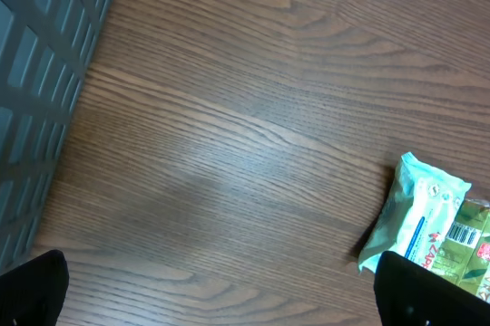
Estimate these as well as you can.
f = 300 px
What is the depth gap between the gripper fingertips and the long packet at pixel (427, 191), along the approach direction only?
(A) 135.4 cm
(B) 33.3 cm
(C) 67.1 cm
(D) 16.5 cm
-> D
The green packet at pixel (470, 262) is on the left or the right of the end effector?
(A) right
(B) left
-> A
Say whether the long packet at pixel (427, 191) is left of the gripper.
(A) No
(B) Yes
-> A
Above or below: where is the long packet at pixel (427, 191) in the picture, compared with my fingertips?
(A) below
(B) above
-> B
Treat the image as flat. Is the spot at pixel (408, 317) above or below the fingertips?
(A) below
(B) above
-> A
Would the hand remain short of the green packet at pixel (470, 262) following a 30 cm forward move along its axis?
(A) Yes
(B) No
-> B
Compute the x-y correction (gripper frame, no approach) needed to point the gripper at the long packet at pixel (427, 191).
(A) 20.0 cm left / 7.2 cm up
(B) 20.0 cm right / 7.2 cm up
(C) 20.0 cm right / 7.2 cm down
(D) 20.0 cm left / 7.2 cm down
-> C
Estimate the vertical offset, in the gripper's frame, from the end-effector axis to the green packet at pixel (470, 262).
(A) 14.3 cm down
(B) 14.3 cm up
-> A
